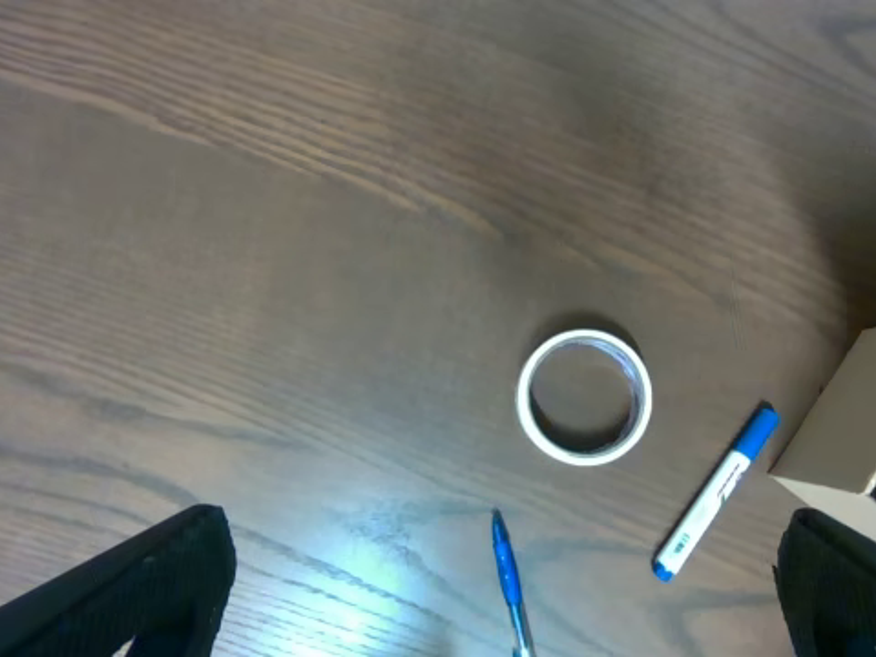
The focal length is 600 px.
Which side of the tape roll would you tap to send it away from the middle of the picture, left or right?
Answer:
Left
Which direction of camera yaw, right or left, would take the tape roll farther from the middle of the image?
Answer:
Left
